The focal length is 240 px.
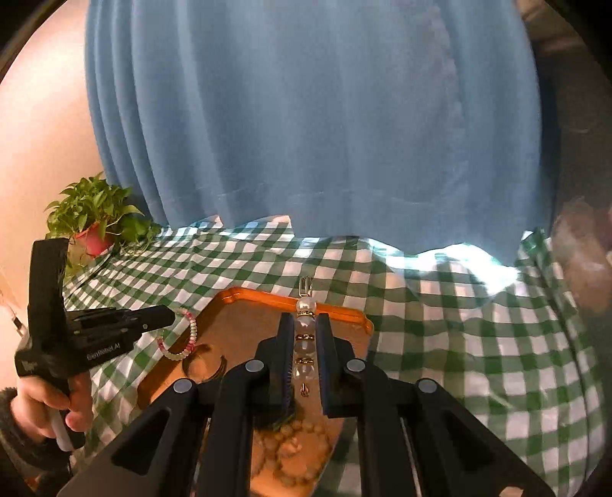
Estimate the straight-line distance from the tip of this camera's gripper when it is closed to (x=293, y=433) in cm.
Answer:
14.7

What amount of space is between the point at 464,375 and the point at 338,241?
1.111 ft

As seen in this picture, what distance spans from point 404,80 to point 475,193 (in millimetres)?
200

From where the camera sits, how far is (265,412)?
0.061 meters

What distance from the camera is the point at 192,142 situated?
493 millimetres

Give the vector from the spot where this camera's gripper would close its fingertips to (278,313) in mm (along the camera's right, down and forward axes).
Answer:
(-39, 43, 207)

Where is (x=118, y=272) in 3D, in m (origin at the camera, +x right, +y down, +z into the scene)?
(-0.531, 0.038, 0.513)

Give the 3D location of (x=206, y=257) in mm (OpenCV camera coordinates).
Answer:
(-223, -3, 501)

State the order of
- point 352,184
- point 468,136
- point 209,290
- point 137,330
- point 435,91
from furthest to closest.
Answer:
1. point 209,290
2. point 352,184
3. point 468,136
4. point 435,91
5. point 137,330

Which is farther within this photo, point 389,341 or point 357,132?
point 357,132

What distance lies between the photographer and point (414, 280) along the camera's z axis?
0.346m

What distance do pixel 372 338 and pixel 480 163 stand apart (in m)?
0.304

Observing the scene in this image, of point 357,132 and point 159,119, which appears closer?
point 357,132

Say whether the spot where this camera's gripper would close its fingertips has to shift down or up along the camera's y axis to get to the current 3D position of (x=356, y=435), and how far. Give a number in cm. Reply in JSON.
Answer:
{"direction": "down", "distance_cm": 13.4}

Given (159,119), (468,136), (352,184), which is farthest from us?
(159,119)

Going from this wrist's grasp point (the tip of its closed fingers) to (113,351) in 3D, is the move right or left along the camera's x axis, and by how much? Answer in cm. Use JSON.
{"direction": "left", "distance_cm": 14.4}

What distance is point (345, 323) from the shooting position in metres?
0.302

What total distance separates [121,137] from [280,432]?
0.864m

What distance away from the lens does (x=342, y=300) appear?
1.104 feet

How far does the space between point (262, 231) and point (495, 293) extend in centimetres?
50.9

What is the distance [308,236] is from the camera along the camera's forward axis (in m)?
0.464

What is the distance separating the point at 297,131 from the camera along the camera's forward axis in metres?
0.343

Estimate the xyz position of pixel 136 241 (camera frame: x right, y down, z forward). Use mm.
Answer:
(-533, -55, 604)

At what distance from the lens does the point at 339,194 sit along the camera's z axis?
1.275 ft

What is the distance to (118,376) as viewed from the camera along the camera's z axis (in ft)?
0.797

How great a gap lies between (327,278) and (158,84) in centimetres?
62.2

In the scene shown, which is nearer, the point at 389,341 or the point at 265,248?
the point at 389,341
